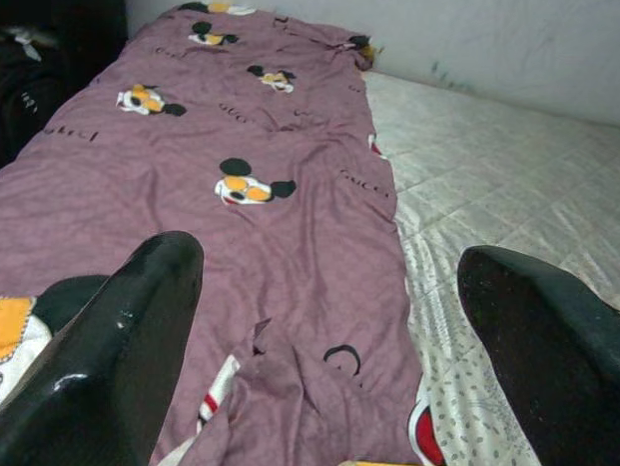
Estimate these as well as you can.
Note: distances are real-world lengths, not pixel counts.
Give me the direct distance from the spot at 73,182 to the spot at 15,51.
Estimated: 22.8 inches.
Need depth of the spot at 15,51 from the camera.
It's about 36.7 inches away.
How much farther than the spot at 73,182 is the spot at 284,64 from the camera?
Just about 19.1 inches.
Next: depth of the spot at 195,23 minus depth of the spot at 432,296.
By about 20.2 inches.
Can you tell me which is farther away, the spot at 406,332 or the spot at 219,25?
The spot at 219,25, I'd say.
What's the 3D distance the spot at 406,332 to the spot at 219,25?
About 39.8 inches apart.
